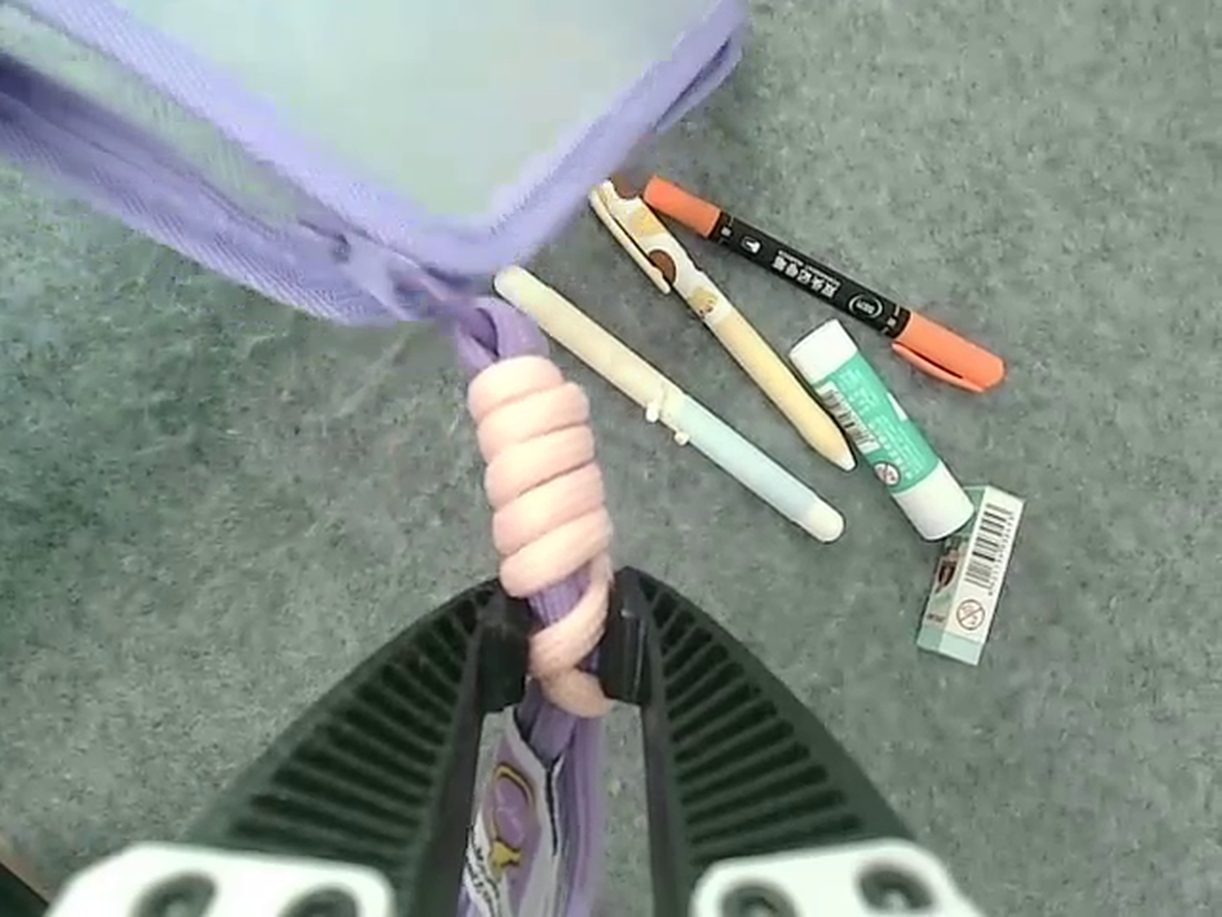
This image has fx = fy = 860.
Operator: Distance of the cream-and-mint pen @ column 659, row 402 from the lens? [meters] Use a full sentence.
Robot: Seen from the camera, the cream-and-mint pen @ column 659, row 402 lies at a depth of 0.276 m.
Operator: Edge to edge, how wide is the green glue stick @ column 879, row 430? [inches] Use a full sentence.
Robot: From the image, the width of the green glue stick @ column 879, row 430 is estimated at 0.8 in.
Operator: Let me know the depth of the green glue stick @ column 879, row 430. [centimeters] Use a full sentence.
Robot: The camera sees the green glue stick @ column 879, row 430 at a depth of 28.4 cm.
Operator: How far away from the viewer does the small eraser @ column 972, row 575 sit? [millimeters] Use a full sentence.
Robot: Along the camera's viewing axis, the small eraser @ column 972, row 575 is 288 mm out.
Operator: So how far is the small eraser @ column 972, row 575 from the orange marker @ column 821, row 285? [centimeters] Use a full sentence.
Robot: The estimated distance from the orange marker @ column 821, row 285 to the small eraser @ column 972, row 575 is 10.9 cm.
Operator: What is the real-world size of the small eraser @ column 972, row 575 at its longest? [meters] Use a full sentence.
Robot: The length of the small eraser @ column 972, row 575 is about 0.059 m.
